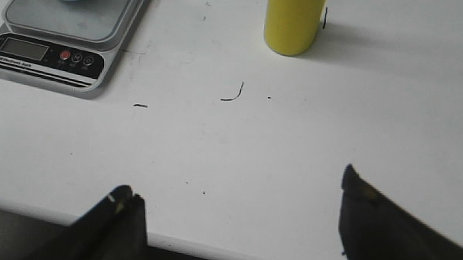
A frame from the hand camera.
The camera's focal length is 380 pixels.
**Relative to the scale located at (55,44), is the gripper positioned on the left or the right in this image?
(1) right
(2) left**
1

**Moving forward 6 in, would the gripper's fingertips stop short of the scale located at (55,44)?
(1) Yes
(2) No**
1

